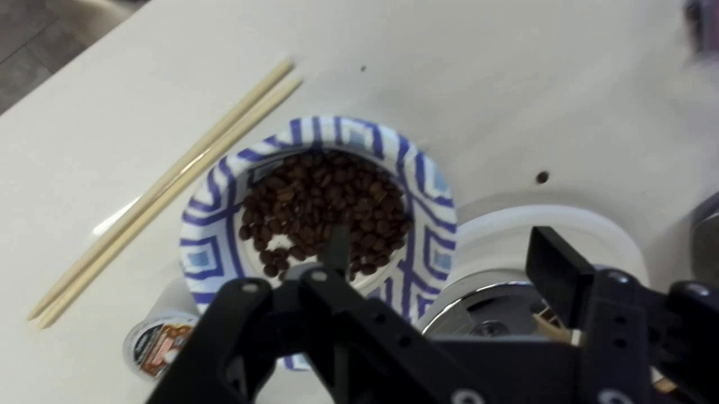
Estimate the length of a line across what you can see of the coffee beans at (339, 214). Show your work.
Actual size ≈ 9.7 cm
Edge pixels: (244, 211), (409, 217)
Size in pixels = √((409 - 244)² + (217 - 211)²) = 165 px
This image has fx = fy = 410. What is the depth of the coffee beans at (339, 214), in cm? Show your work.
Depth = focal length · actual size / size in pixels = 410 · 9.7 / 165 = 24.1 cm
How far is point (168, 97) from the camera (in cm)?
21.9
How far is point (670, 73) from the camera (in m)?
0.258
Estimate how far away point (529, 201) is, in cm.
27.7
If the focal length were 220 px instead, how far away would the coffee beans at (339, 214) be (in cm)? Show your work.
Depth = focal length · actual size / size in pixels = 220 · 9.7 / 165 = 12.9 cm
